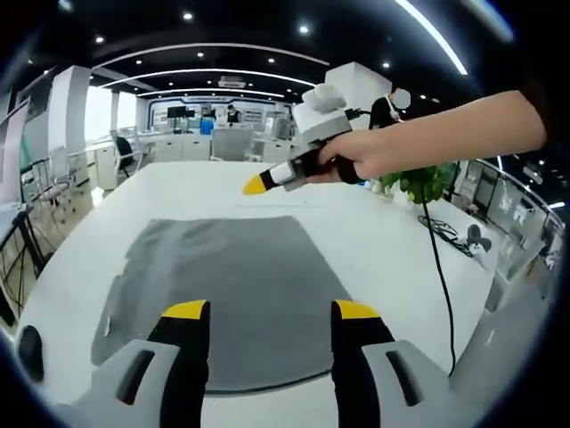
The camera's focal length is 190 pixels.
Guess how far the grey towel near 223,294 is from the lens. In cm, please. 24.0
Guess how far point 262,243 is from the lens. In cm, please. 36.4
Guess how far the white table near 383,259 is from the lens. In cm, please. 36.6
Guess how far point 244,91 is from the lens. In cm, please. 514.8
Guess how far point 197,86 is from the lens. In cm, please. 482.2
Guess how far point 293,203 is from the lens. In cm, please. 57.1
